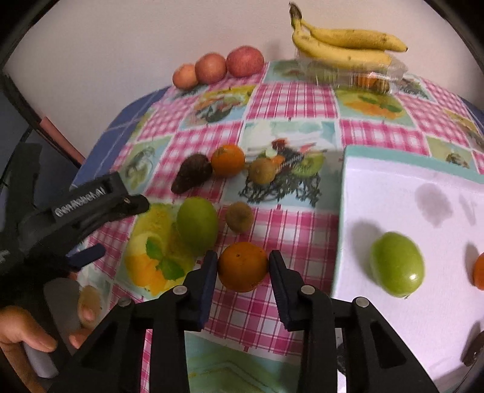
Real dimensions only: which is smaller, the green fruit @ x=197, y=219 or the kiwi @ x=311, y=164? kiwi
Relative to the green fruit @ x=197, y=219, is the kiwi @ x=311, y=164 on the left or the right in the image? right
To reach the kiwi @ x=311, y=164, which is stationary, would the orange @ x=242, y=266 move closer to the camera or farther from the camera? farther
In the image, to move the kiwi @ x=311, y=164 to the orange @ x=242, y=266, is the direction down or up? down
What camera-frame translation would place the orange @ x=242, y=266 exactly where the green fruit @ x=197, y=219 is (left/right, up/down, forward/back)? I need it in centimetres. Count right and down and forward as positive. [-3.7, -2.7, +4.0]
